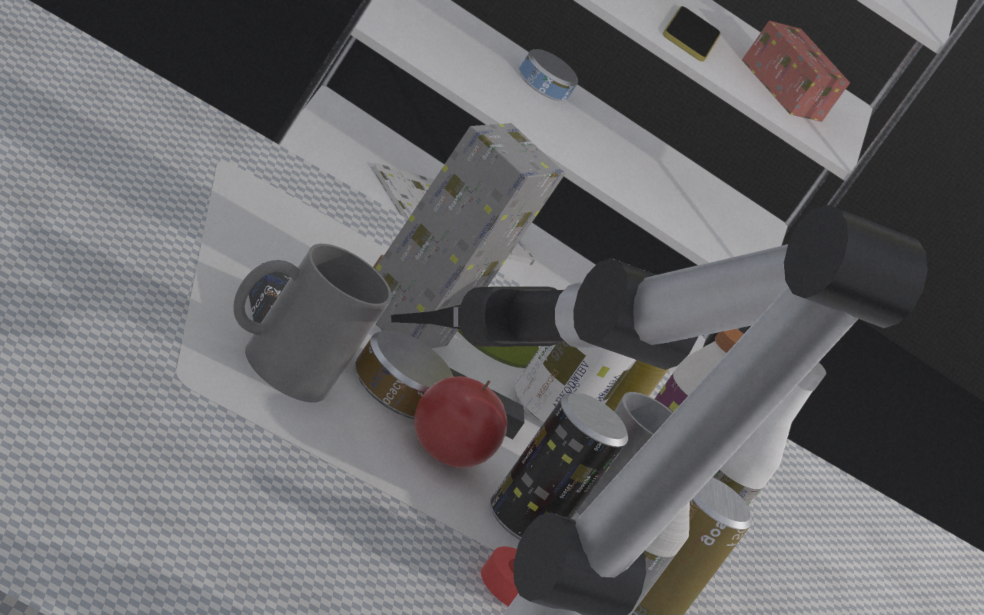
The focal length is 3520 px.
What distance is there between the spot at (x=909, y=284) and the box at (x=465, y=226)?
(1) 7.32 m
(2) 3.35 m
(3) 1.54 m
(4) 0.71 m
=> 4
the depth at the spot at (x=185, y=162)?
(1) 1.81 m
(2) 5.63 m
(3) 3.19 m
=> 3
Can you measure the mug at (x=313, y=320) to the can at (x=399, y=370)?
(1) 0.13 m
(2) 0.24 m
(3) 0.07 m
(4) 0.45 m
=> 1
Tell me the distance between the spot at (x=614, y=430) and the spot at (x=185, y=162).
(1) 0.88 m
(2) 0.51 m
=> 2
